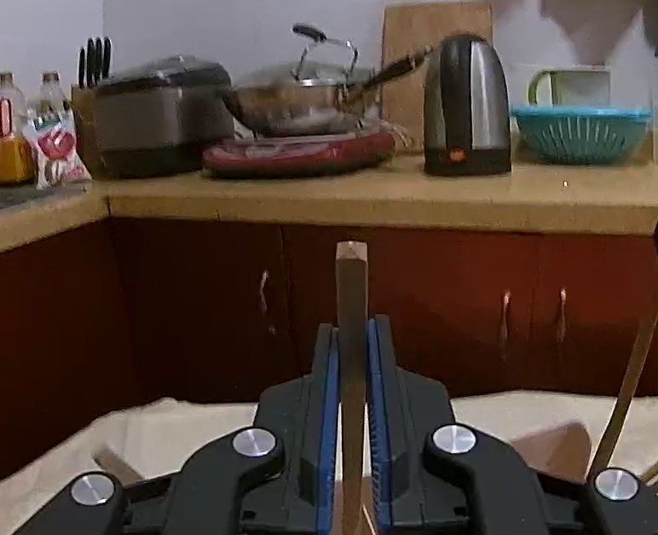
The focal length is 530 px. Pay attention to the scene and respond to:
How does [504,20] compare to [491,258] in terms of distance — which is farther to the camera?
[504,20]

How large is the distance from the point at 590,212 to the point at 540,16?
2.189 ft

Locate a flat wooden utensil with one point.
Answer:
(350, 291)

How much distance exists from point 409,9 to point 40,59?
3.405ft

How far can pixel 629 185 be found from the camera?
66.9 centimetres

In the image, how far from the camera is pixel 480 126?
761 mm

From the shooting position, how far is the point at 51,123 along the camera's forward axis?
1044 mm

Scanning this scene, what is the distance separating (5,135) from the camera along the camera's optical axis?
101.4 cm

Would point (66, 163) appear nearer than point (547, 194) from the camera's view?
No

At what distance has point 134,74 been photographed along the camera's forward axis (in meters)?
0.95

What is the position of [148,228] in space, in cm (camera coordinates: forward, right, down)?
(87.1, -31.4, -6.3)

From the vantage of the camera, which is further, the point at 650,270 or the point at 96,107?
the point at 96,107

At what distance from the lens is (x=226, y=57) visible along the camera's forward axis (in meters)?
1.32

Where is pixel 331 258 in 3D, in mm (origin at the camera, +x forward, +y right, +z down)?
(746, 3, -13)

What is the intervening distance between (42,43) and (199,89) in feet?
2.21

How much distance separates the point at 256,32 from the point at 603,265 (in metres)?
1.06

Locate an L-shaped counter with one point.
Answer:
(434,197)

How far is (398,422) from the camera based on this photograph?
0.09 metres

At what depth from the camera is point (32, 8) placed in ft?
3.88
